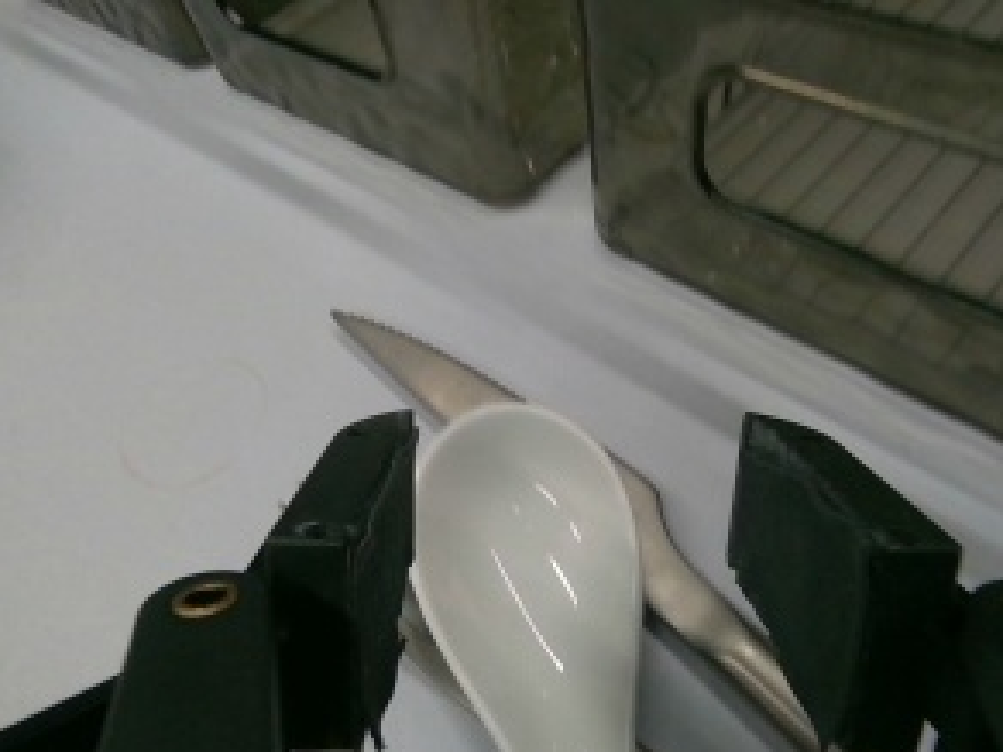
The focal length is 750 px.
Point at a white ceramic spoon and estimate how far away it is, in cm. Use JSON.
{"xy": [523, 575], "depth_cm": 12.4}
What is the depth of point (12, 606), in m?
0.17
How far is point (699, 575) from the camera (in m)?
0.14
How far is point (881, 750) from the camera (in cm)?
7.2
